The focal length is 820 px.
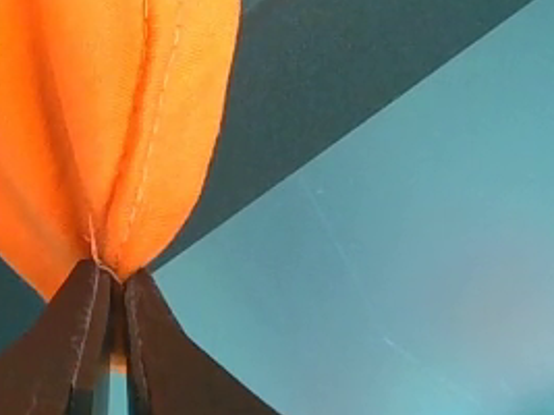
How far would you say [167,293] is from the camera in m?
0.244

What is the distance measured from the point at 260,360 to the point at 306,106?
10.2 cm

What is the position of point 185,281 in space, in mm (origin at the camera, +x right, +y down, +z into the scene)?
(-28, 22, 245)

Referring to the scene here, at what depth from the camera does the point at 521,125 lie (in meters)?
0.281

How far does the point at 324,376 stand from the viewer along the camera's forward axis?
0.315 meters

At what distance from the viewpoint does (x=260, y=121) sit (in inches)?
8.70

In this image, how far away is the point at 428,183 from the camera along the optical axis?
275mm

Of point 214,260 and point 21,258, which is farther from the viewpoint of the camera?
point 214,260

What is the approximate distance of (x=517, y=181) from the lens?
299 mm

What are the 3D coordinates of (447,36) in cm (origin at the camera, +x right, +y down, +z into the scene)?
(4.6, -4.8, 23.8)

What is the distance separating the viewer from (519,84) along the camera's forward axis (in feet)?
0.875

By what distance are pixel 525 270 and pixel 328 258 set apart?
0.103m

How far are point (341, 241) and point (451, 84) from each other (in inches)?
2.34

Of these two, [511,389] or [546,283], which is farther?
[511,389]

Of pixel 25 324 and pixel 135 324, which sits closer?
pixel 135 324

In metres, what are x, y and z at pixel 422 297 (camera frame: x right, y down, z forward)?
(0.052, 0.033, 0.315)

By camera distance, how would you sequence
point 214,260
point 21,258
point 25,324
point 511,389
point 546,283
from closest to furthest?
point 21,258 < point 25,324 < point 214,260 < point 546,283 < point 511,389

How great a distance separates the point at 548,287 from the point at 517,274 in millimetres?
26

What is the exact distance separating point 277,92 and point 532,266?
0.164 m

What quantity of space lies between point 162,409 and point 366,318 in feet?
0.750

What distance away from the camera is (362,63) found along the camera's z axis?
22.7 centimetres

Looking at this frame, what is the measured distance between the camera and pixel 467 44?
244mm

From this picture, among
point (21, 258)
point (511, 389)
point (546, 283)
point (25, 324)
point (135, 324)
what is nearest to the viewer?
point (135, 324)
